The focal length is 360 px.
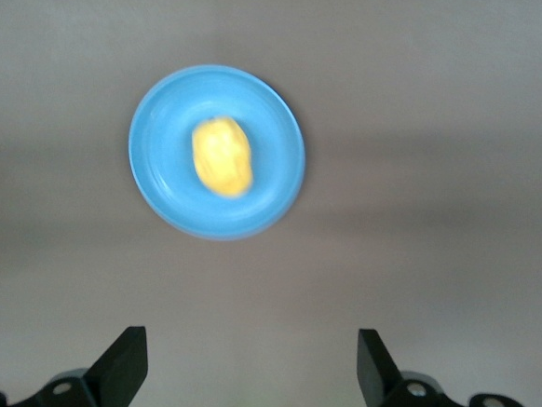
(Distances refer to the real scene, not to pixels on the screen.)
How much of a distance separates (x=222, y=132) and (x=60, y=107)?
20.0 cm

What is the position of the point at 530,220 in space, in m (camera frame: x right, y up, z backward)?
(0.338, -0.022, -0.457)

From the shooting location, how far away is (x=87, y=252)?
48.2 centimetres

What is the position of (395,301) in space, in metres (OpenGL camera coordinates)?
(0.175, -0.138, -0.502)

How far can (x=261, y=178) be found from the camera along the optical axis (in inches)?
16.94

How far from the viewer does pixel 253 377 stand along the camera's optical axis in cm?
55.5

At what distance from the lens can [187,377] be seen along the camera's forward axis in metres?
0.56

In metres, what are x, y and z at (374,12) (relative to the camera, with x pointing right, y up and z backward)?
(0.111, 0.203, -0.379)

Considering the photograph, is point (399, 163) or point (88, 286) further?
point (88, 286)

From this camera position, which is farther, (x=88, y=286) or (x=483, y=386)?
(x=483, y=386)

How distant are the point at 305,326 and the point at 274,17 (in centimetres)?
40.3

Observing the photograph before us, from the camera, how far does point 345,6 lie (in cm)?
37.8

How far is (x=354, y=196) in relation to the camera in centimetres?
45.0

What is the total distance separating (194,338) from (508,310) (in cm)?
45.7

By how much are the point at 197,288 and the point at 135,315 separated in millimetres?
104

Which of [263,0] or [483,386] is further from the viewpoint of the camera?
[483,386]

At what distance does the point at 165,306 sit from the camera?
20.09 inches

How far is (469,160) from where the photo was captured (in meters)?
0.43

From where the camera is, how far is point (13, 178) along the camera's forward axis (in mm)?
448

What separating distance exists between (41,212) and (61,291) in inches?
4.67

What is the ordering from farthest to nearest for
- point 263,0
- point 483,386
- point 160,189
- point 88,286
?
1. point 483,386
2. point 88,286
3. point 160,189
4. point 263,0

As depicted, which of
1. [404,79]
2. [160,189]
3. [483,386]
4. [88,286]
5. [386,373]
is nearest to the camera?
[386,373]

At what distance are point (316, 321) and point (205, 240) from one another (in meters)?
0.20
